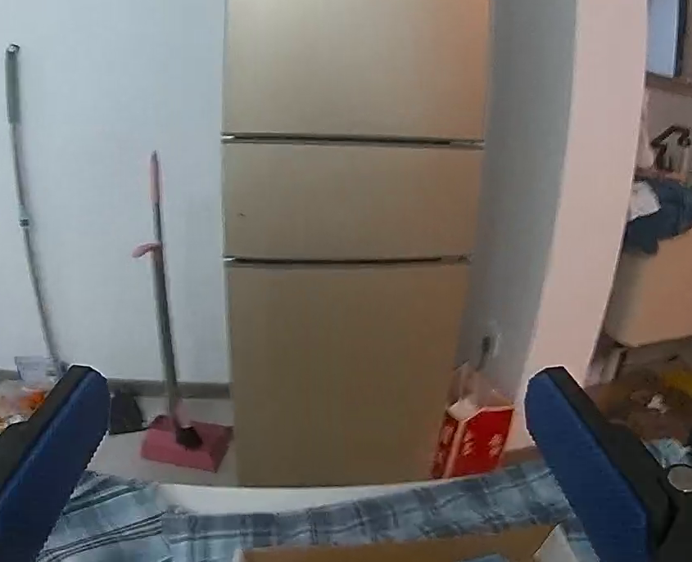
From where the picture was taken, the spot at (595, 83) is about 103.5 centimetres away.
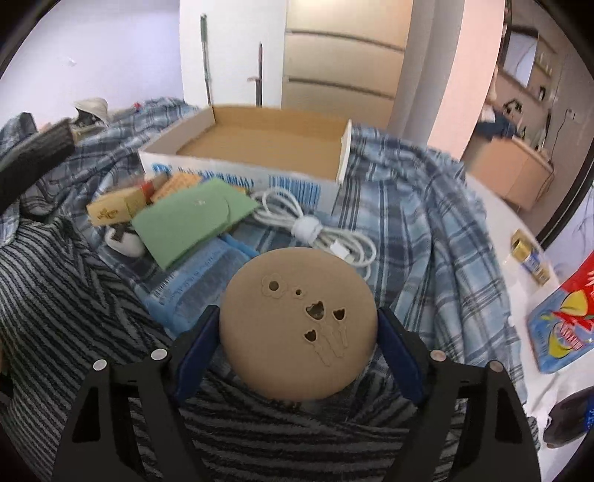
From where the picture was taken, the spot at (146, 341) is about 10.4 centimetres away.
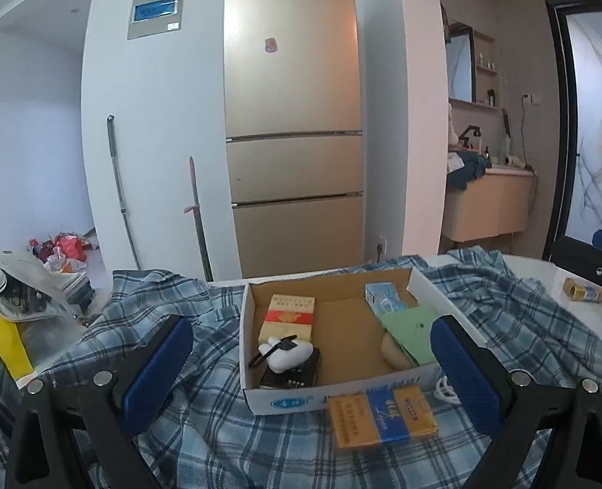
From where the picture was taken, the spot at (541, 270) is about 42.3 centimetres away.
